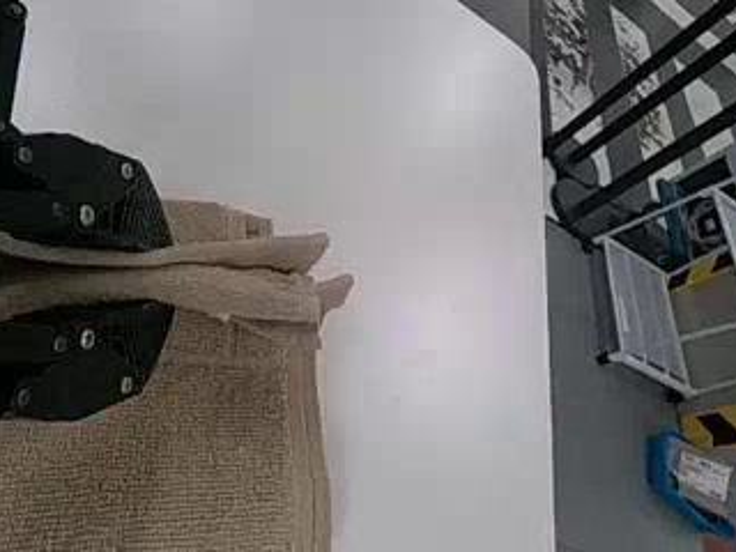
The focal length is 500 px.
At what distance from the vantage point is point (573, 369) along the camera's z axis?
1.73 meters

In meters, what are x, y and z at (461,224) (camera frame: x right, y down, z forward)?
(0.077, -0.043, 0.420)

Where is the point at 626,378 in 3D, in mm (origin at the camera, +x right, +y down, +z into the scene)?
(941, 373, 1862)

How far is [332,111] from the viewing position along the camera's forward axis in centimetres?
39.9

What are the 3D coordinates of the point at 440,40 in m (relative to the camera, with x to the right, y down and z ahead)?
(0.076, -0.251, 0.532)

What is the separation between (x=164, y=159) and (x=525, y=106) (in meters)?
0.42

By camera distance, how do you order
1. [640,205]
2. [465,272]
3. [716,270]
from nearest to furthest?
[465,272] → [716,270] → [640,205]

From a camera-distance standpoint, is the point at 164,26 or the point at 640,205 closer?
the point at 164,26

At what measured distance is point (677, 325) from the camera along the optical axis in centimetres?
207.0

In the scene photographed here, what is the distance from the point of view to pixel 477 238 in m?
0.42

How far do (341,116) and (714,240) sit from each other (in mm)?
2281

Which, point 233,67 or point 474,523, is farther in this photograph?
point 233,67

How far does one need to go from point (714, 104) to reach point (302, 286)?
4951 mm

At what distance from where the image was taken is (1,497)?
182 mm

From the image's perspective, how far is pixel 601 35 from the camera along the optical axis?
335.2 cm

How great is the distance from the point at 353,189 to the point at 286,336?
0.15 metres

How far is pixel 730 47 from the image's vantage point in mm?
1807

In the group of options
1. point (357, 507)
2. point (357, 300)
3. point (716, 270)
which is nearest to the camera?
point (357, 507)

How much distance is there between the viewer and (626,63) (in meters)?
3.38

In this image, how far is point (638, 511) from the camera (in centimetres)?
159.0

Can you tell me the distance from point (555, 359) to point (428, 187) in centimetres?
144.5

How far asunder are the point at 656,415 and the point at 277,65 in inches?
77.41
